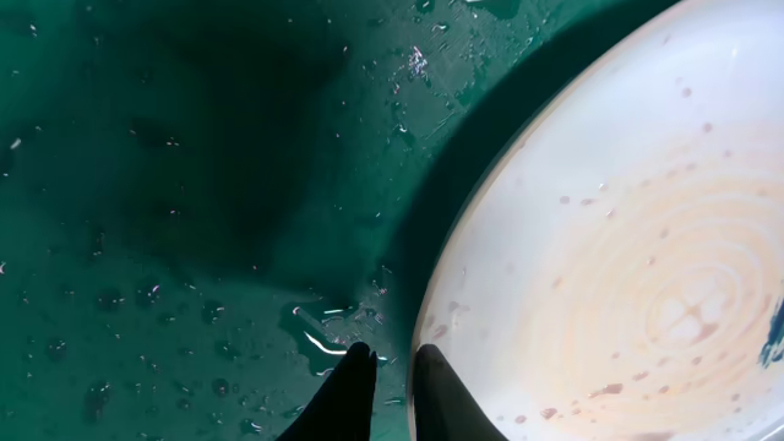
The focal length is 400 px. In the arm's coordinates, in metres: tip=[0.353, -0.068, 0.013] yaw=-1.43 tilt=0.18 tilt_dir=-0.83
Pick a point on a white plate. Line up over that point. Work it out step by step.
White plate: at (603, 298)
Going straight down, the gripper lands at: (382, 323)
Error right in the picture: about 0.065 m
Error up in the picture: about 0.004 m
Picture right, in the arm's axes = (cos(yaw), sin(yaw)) = (cos(-1.43), sin(-1.43)) = (0.140, -0.990)
Picture up, in the arm's axes = (-sin(yaw), cos(yaw)) = (0.990, 0.140)
Move = error right * picture right + error up * picture up = 0.065 * (0.140, -0.990) + 0.004 * (0.990, 0.140) = (0.013, -0.064) m
New position = tip + move = (0.353, -0.068) + (0.013, -0.064) = (0.366, -0.132) m
Distance to move = sqrt(0.013^2 + (-0.064)^2) = 0.065 m
Lined up before moving (within 0.02 m)? 0.065 >= 0.02, so no
